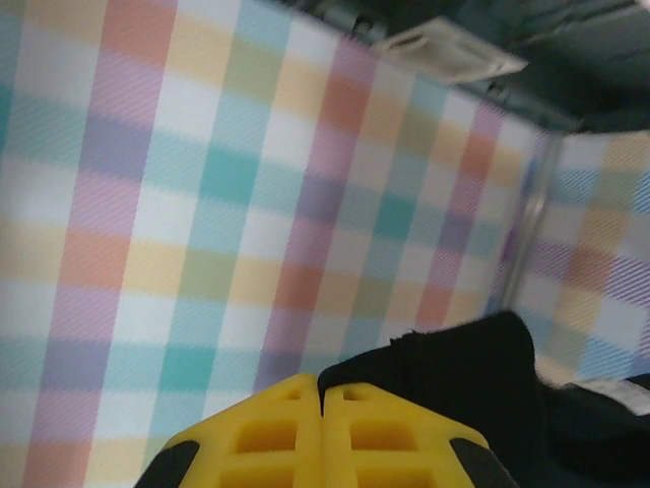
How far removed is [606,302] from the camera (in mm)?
799

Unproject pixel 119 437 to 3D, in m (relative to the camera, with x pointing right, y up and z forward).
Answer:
(-0.345, -0.331, 0.681)

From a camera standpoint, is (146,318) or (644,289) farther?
(644,289)

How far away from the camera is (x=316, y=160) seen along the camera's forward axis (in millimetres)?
724

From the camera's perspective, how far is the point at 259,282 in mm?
730

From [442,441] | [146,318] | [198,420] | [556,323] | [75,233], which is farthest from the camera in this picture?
[556,323]

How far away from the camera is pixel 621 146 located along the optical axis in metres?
0.79

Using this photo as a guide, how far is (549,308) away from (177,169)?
0.84 m

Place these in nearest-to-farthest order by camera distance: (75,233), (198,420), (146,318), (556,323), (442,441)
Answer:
(442,441), (75,233), (146,318), (198,420), (556,323)

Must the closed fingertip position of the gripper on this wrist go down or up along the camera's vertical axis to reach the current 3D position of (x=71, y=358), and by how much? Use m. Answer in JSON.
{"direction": "down", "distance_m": 0.143}

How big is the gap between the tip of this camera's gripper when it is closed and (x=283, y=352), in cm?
71.5

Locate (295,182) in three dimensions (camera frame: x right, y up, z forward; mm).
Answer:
(-43, 112, 716)

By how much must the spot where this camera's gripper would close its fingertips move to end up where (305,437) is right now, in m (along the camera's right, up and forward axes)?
(-0.003, 0.003, -0.027)

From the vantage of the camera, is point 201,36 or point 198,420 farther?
point 198,420

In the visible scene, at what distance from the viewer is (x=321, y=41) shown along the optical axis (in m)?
0.68

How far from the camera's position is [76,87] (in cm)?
55.1

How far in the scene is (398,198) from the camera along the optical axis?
2.682 ft

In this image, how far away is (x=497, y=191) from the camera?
0.92m

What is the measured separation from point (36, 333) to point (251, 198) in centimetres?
38.9

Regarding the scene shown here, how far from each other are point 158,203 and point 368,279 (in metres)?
0.43

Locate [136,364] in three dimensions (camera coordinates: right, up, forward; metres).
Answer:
(-0.308, -0.201, 0.667)

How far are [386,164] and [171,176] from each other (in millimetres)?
403

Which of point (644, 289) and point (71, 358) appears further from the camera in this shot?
point (644, 289)

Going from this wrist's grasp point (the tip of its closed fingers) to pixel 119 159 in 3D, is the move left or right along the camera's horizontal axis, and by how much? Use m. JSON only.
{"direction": "left", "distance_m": 0.300}

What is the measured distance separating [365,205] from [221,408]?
475 millimetres

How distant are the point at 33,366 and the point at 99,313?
0.12 m

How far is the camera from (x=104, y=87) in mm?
564
